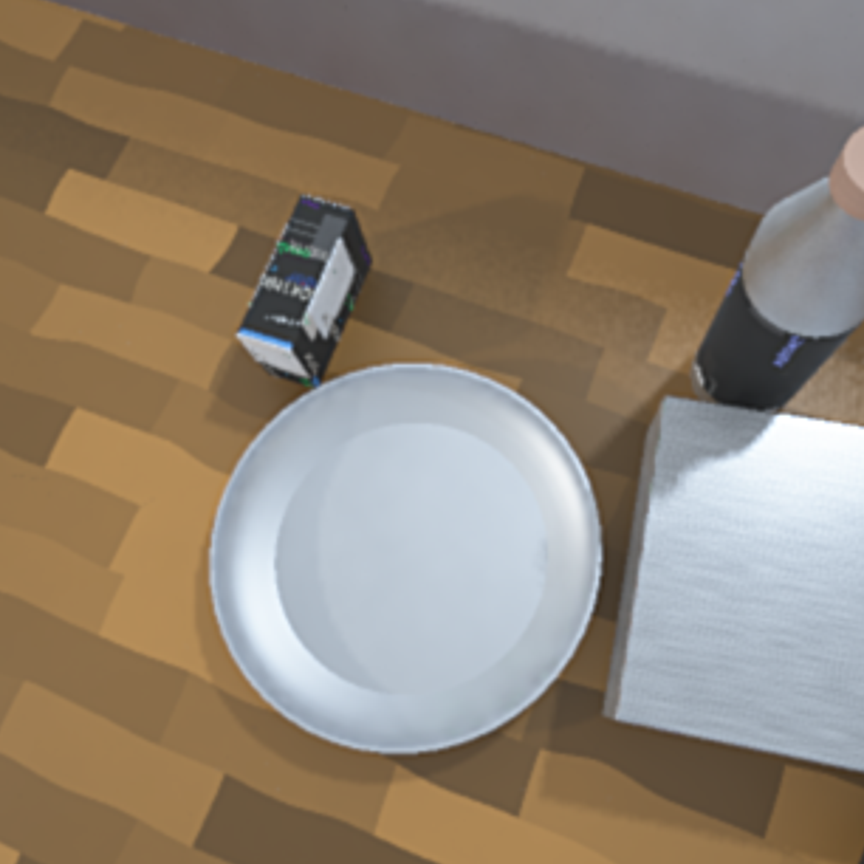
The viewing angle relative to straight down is 20 degrees.
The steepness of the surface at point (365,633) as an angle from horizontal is 0 degrees.
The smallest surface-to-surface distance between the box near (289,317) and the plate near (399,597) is 0.011 metres.
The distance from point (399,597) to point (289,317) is 0.156 metres.
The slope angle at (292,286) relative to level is 0 degrees.
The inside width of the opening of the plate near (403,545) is 0.196 metres.
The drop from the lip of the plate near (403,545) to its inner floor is 0.022 metres.
